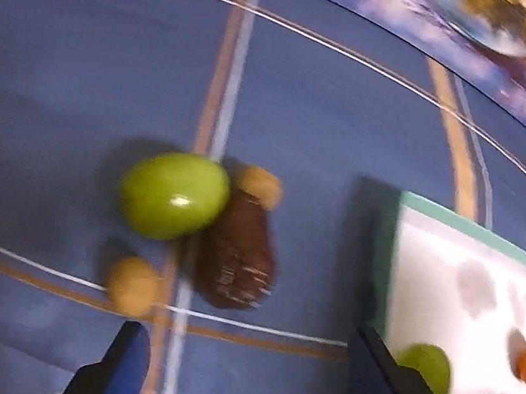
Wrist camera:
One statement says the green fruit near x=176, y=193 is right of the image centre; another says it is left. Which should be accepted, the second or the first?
the second
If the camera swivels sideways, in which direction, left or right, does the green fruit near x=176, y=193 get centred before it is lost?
left
